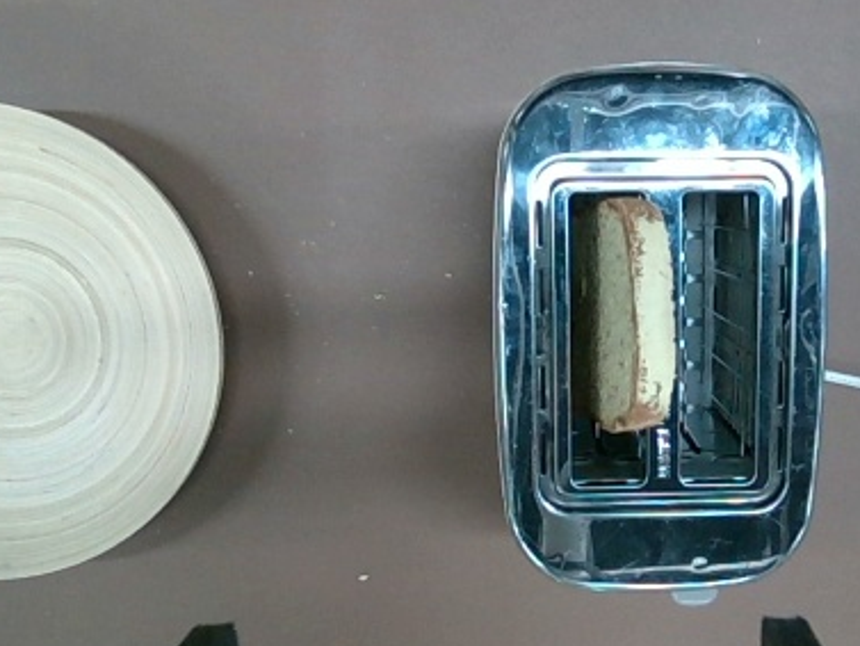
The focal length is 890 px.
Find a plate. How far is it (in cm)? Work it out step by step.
Pixel: (23, 345)
Endpoints: (23, 110), (23, 576)
Span in pixels = 576 − 110 = 466 px
Real span ≈ 29.7 cm
Depth = focal length × real span / span in pixels = 890 × 29.7 / 466 = 56.7 cm
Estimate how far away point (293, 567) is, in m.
0.61
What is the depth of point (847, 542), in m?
0.61
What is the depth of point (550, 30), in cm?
56.7
